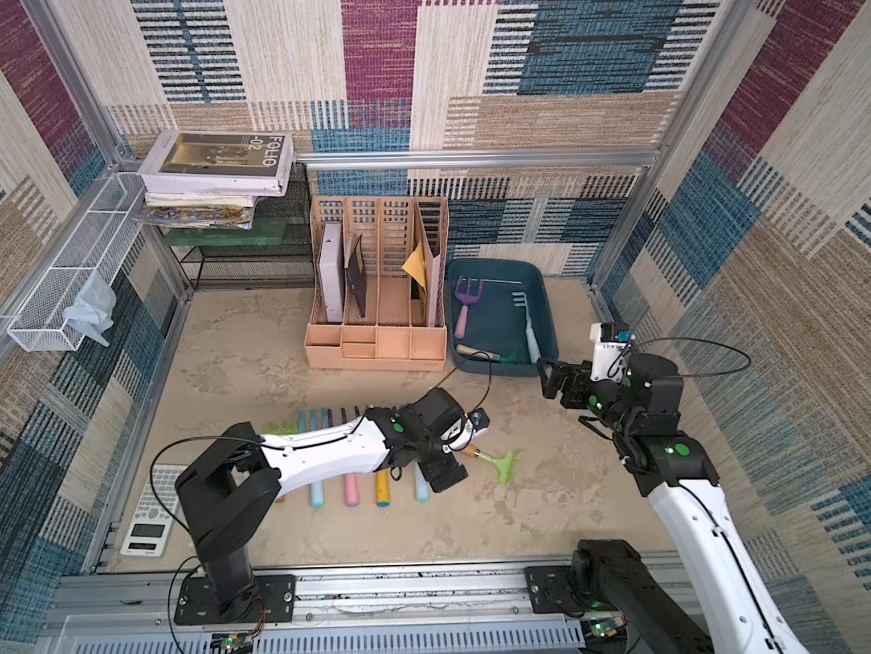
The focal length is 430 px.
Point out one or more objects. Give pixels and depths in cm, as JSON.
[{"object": "pink plastic desk organizer", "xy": [398, 336], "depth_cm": 102.5}, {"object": "white book in organizer", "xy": [331, 260], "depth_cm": 98.8}, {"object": "dark thin book", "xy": [356, 265], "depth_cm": 112.7}]
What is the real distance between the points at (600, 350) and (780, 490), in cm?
40.5
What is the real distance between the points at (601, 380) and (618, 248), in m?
0.648
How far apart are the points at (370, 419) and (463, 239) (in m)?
0.720
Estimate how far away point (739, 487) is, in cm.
80.2
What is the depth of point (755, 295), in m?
0.756
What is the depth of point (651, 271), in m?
1.039
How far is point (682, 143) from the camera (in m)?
0.929
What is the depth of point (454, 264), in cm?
119.5
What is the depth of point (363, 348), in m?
1.025
